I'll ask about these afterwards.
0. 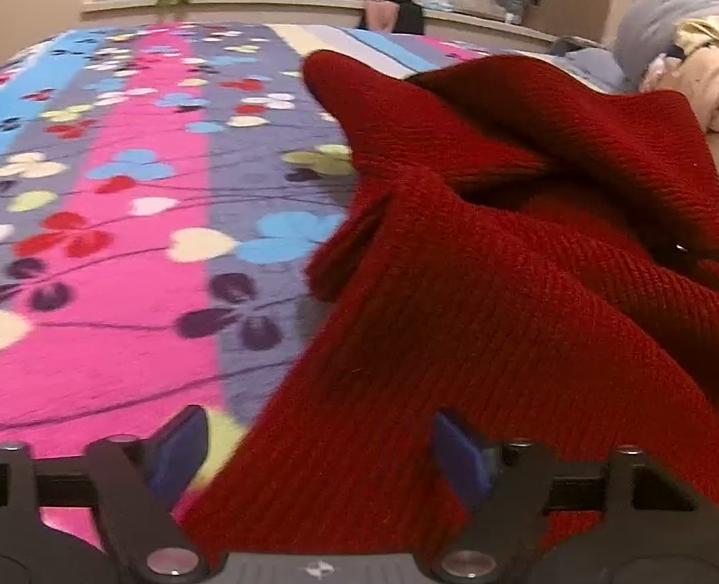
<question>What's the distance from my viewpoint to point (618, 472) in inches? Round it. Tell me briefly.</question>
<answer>Maybe 3 inches.</answer>
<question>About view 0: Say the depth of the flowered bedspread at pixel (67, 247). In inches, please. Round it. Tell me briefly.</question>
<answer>The depth is 11 inches.</answer>
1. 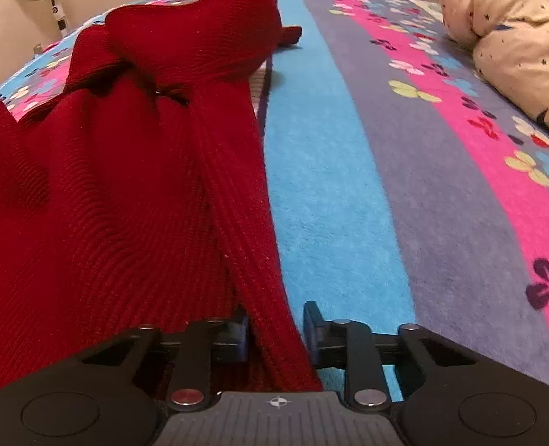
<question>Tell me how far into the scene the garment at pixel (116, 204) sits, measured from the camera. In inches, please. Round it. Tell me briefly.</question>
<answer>I'd say 7 inches.</answer>
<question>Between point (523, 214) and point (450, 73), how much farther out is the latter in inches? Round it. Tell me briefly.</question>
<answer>Depth difference is 10 inches.</answer>
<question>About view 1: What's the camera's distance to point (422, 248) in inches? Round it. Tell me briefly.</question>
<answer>Looks like 8 inches.</answer>
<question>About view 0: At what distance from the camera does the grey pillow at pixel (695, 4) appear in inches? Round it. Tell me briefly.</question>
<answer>It's roughly 30 inches from the lens.</answer>
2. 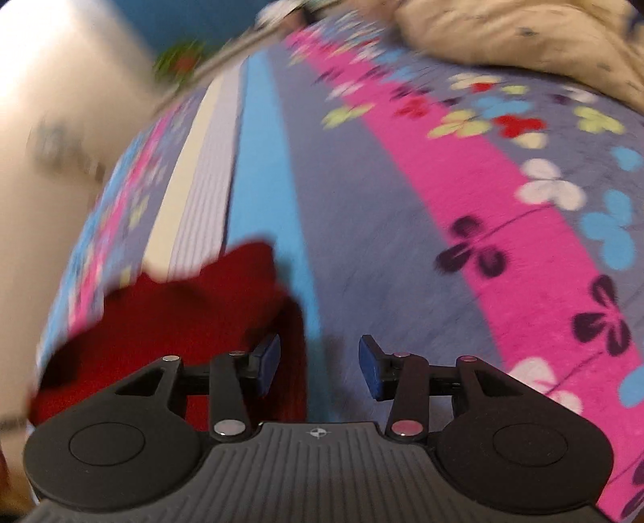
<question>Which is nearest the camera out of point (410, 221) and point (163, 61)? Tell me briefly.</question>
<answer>Point (410, 221) is in front.</answer>
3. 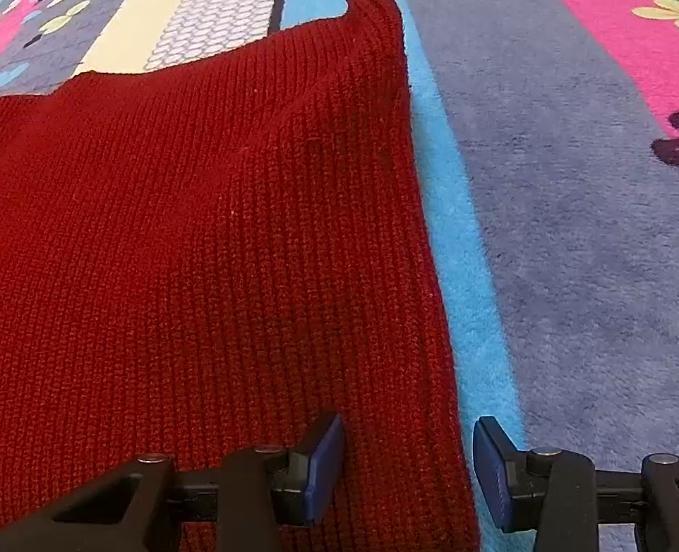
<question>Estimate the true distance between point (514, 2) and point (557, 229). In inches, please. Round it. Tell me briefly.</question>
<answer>Estimated: 10 inches.</answer>
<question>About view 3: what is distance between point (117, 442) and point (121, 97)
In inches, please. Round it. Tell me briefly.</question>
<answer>Roughly 9 inches in a straight line.</answer>
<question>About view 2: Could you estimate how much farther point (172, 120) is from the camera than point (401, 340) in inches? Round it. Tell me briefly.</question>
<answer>35 inches more distance.</answer>
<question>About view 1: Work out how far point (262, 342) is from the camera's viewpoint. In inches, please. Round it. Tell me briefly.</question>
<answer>Maybe 4 inches.</answer>
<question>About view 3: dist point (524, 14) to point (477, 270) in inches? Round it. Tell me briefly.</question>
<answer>Around 10 inches, point to point.</answer>
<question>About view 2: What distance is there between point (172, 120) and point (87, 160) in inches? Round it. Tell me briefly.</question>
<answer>Roughly 45 inches.</answer>
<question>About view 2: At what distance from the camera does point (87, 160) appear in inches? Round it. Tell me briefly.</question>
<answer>It's 62 inches away.</answer>
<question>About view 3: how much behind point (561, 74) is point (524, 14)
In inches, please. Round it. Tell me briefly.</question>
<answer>Depth difference is 2 inches.</answer>
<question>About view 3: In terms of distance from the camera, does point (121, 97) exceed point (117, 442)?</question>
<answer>Yep.</answer>
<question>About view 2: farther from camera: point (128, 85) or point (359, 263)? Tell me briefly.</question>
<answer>Probably point (128, 85).</answer>
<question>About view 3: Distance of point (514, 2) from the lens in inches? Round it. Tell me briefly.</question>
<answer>I'd estimate 14 inches.</answer>
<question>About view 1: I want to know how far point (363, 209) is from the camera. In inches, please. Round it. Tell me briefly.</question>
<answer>It's 9 inches away.</answer>
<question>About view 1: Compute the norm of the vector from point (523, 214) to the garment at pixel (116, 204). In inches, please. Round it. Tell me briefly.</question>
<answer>It comes to 14 inches.</answer>
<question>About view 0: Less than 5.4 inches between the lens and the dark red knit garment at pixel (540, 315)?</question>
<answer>Nope.</answer>
